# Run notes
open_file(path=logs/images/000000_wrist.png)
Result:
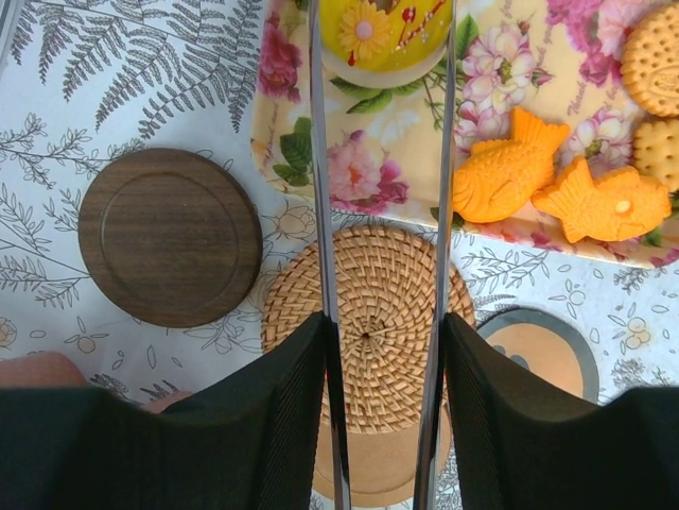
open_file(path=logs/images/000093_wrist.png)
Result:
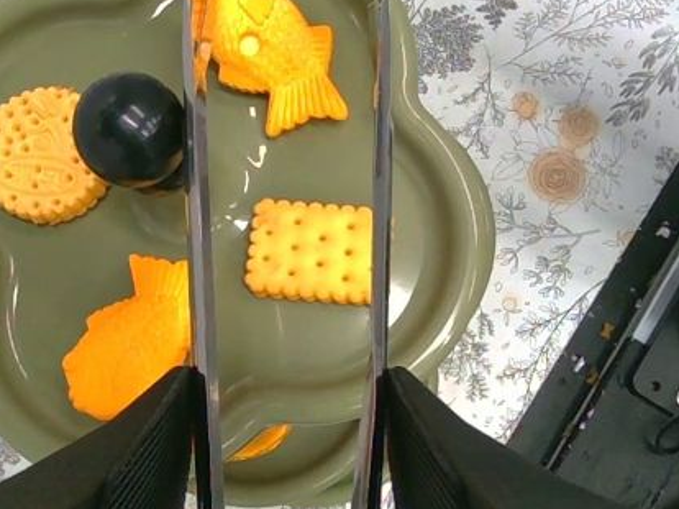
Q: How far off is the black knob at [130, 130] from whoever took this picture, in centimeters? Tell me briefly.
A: About 17.2cm.
